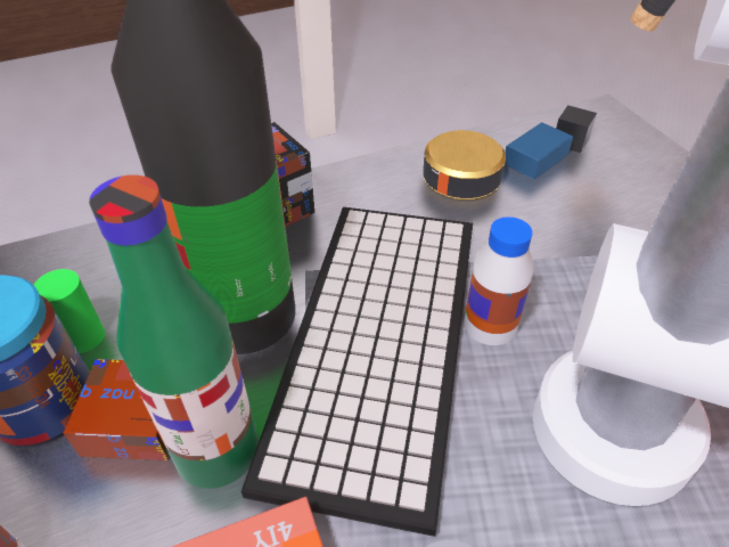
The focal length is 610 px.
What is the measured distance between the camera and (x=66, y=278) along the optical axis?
47.0cm

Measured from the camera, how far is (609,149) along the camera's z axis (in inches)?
27.44

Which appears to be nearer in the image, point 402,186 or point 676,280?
point 676,280

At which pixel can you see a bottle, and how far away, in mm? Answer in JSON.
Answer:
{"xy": [500, 283], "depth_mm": 449}

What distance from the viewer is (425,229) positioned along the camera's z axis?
1.892 ft

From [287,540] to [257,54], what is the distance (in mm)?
286

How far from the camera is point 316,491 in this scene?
40.0 centimetres

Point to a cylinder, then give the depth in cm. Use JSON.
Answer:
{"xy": [72, 308], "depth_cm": 46.6}

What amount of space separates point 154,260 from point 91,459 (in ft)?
0.733

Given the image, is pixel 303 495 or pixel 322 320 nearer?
pixel 303 495

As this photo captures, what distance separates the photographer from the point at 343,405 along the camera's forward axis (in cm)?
44.3

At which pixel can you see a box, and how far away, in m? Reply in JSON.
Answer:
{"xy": [113, 417], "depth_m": 0.418}

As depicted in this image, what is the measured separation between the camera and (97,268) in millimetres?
568

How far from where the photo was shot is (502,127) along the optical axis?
0.732m

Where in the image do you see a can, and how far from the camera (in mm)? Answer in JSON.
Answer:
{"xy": [464, 164], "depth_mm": 619}

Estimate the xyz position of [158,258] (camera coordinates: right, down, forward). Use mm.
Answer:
(-97, -7, 287)

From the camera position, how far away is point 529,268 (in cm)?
45.1

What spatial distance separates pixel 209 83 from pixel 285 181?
0.239 meters

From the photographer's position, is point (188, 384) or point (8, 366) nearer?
point (188, 384)

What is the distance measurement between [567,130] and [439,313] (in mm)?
313

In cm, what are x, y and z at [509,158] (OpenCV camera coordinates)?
(15.9, -12.6, 66.7)
